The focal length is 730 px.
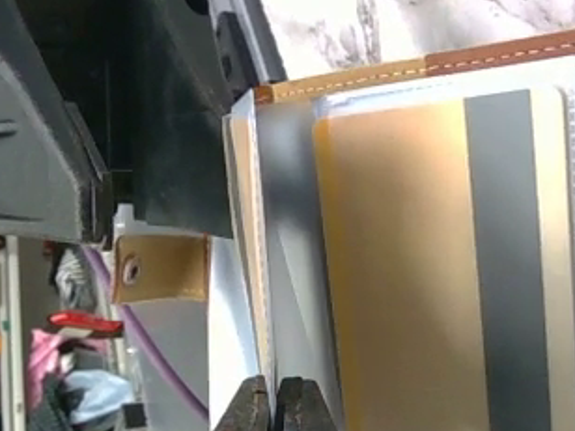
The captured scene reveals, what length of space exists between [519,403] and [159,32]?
0.130 m

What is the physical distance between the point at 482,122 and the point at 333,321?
0.056m

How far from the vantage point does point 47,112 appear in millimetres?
153

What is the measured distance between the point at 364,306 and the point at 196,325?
18.73 inches

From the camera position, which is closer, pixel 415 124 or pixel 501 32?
pixel 415 124

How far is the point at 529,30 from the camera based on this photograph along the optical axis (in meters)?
0.242

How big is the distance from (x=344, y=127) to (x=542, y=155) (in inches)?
1.79

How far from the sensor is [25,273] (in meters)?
2.383

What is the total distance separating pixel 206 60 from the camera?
19.4 cm

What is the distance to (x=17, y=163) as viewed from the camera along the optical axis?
0.546 ft

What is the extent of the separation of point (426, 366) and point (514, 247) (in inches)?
1.32

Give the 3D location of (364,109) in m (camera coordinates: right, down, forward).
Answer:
(0.017, -0.023, 0.163)

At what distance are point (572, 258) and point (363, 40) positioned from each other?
23.1cm

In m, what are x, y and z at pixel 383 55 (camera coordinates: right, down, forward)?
(0.043, -0.070, 0.331)

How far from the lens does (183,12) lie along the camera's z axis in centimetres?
20.5

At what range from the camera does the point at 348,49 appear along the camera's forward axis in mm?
365

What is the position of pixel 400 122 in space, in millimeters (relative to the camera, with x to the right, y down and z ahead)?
(24, -19, 158)

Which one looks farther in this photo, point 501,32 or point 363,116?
point 501,32

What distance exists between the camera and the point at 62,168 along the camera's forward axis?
149 mm

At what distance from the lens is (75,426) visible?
2017mm
